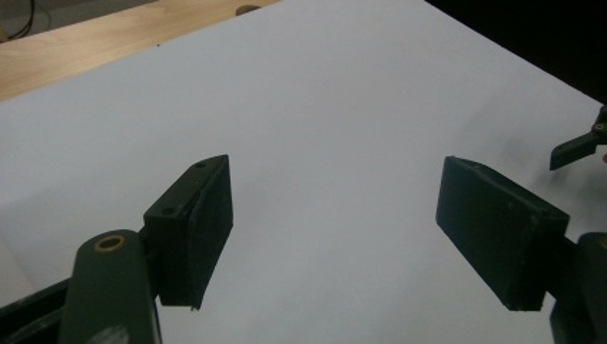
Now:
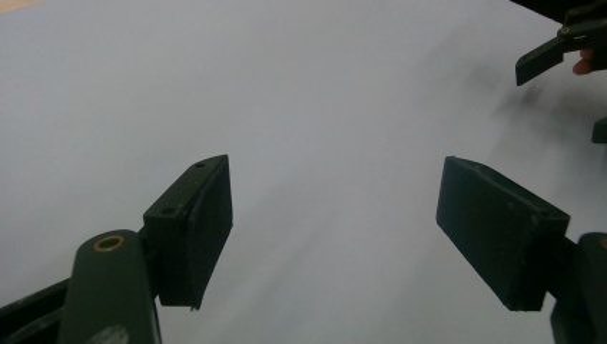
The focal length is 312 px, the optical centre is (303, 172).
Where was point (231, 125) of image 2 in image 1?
[289, 194]
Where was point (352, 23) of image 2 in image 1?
[396, 90]
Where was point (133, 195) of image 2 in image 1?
hidden
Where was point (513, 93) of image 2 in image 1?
[544, 174]
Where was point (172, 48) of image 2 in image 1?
[235, 110]
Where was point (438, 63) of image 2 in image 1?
[474, 136]
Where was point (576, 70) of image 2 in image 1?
[604, 160]
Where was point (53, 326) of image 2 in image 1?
on the gripper
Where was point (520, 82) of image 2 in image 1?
[553, 167]
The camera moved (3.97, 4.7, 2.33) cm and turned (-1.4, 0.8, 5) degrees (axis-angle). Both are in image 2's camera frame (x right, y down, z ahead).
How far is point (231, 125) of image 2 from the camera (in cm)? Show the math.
Same point in image 1: (289, 194)
Lens distortion: small
With the camera's turn undone = (289, 194) rotated by (1.4, -0.8, -5) degrees = (286, 188)
Parallax in y = 188 - 125 = 63 px
Pixels from centre = 188 - 172 = 16 px
Depth = (focal length * move down - pixels from centre * move ahead) / parallax = (312 * 4.7 - 16 * 2.33) / 63 = (1466.4 - 37.28) / 63 = 1429.12 / 63 = 22.7 cm
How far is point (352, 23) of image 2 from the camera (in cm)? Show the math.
Same point in image 1: (396, 90)
Lens distortion: small
With the camera's turn undone = (396, 90) rotated by (1.4, -0.8, -5) degrees = (384, 74)
Parallax in y = 74 - 23 = 51 px
Pixels from centre = 74 - 172 = -98 px
Depth = (focal length * move down - pixels from centre * move ahead) / parallax = (312 * 4.7 - (-98) * 2.33) / 51 = (1466.4 - (-228.34)) / 51 = 1694.74 / 51 = 33.2 cm
